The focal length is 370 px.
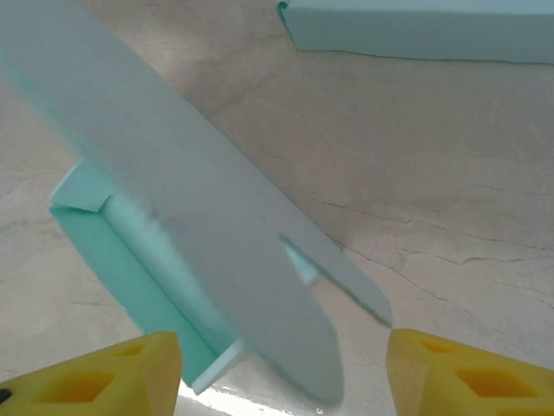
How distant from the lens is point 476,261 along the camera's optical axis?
0.626ft

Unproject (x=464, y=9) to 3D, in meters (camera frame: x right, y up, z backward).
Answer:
(0.087, 0.092, -0.169)

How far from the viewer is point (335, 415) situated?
0.201 m

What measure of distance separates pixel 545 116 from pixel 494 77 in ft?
0.107

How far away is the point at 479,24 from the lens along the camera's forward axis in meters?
0.174

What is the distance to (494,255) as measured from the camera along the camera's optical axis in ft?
0.619

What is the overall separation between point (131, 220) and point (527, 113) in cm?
24.5

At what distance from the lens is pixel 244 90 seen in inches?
9.52

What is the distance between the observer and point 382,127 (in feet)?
0.699

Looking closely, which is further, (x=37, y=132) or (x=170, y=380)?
(x=37, y=132)

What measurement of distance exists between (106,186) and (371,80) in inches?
7.28

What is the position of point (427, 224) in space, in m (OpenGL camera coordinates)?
(0.082, -0.009, -0.200)

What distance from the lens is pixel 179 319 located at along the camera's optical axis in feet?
0.744

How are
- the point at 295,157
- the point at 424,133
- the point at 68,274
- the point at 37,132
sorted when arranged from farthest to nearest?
the point at 37,132
the point at 68,274
the point at 295,157
the point at 424,133

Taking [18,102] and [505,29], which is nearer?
[505,29]

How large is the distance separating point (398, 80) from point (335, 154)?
5.6 centimetres

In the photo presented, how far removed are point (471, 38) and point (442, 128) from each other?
46 mm

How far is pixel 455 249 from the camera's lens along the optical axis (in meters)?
0.194

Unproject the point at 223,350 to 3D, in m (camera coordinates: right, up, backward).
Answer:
(-0.032, -0.086, -0.220)

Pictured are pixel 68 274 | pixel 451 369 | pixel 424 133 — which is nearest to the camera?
pixel 451 369

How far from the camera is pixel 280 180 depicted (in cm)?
22.7

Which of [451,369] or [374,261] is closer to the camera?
[451,369]

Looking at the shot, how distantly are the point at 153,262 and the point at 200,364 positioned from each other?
7.3 cm
